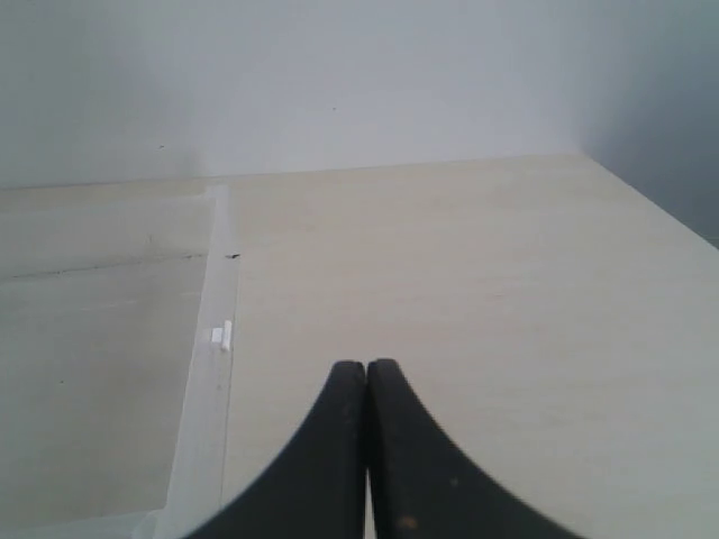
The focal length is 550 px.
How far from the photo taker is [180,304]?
0.46m

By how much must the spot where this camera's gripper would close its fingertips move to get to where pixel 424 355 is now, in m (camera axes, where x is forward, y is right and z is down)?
(0.278, 0.046, 0.044)

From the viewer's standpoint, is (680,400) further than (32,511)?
Yes

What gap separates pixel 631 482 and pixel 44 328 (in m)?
0.42

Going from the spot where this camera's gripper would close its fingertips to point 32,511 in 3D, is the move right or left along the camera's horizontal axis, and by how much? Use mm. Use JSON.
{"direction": "left", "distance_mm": 178}

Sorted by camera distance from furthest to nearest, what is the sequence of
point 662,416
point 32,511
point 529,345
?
point 529,345, point 662,416, point 32,511

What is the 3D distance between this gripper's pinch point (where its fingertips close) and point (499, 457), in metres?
0.24

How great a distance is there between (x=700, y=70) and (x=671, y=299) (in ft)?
1.24

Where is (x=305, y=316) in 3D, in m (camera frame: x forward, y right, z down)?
(0.441, -0.042, 0.055)

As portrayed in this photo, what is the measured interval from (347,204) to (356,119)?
0.382 feet

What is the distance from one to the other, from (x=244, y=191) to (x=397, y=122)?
19.9cm

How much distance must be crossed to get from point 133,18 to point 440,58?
32.4cm

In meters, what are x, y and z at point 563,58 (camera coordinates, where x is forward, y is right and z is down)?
(0.644, 0.237, -0.218)

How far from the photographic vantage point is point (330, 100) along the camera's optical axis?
638mm

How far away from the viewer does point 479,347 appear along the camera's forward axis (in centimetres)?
40.4

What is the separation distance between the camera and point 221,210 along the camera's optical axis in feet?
1.57

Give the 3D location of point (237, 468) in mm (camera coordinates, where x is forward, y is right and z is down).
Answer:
(323, -69, 128)

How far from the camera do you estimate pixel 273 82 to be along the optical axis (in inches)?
24.25

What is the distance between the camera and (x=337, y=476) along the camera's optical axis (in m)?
0.07

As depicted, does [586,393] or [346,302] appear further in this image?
[346,302]

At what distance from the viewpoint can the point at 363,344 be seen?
0.41 meters

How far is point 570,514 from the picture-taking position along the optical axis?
0.30 m

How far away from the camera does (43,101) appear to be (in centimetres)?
59.5

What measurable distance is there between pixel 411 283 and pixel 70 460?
0.28 m

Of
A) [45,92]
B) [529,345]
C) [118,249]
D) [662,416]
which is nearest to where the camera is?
[662,416]

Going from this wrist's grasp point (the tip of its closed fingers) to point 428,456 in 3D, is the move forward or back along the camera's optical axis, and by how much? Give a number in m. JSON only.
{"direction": "back", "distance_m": 0.041}

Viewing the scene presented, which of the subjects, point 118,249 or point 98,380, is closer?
point 98,380
